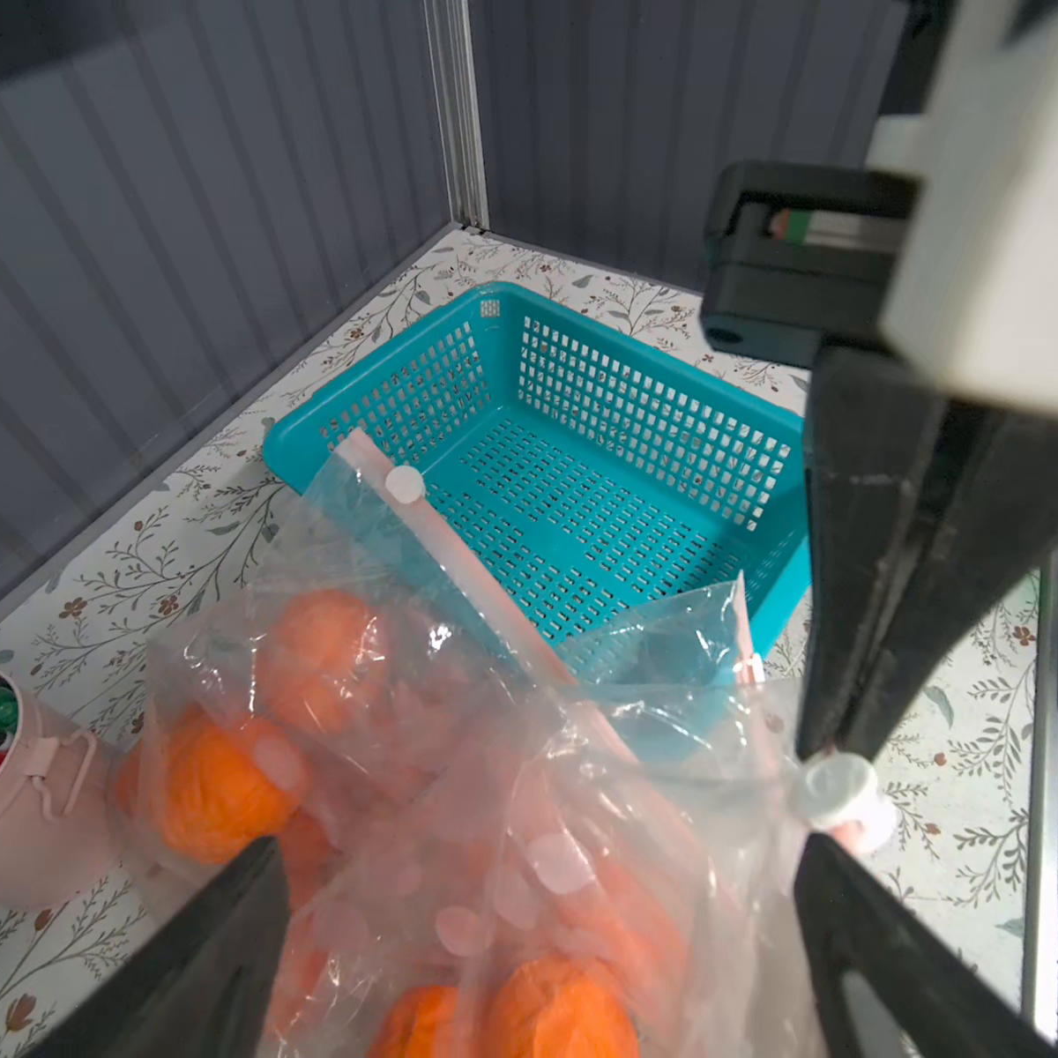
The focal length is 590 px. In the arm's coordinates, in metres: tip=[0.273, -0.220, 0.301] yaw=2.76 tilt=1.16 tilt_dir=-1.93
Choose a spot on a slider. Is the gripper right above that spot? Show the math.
Slider: pixel (838, 791)
Spot straight below the gripper: (561, 974)
Error right in the picture ≈ 0.062 m
Error up in the picture ≈ 0.017 m
Picture right, in the arm's axes = (cos(yaw), sin(yaw)) = (cos(2.76), sin(2.76)) = (-0.928, 0.372)
Picture up, in the arm's axes = (-sin(yaw), cos(yaw)) = (-0.372, -0.928)
Move = error right · picture right + error up · picture up = 0.062 · (-0.928, 0.372) + 0.017 · (-0.372, -0.928) = (-0.064, 0.007) m
Goal = tip + move = (0.273, -0.220) + (-0.064, 0.007) = (0.209, -0.213) m
Distance to move = √((-0.064)² + 0.007²) = 0.064 m
Lined up (within 0.02 m)? 0.064 ≥ 0.02, so no
